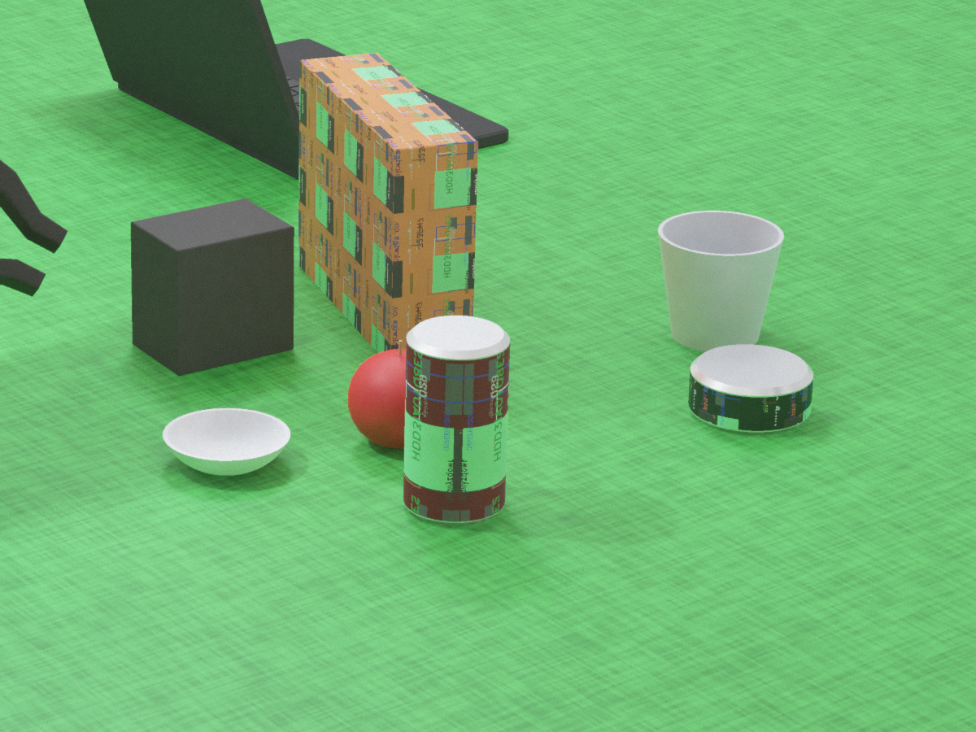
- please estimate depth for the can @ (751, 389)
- About 7.6 ft from the camera.
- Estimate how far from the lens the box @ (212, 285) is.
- About 7.8 ft from the camera.
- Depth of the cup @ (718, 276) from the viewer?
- Its depth is about 8.0 ft.
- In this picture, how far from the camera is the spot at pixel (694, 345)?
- Somewhere near 8.1 ft.
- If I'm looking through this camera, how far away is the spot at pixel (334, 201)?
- The spot at pixel (334, 201) sits about 8.2 ft away.
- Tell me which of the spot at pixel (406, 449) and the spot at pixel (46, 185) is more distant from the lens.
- The spot at pixel (46, 185) lies farther out.
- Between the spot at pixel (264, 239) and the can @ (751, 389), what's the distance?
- Around 1.2 ft, point to point.
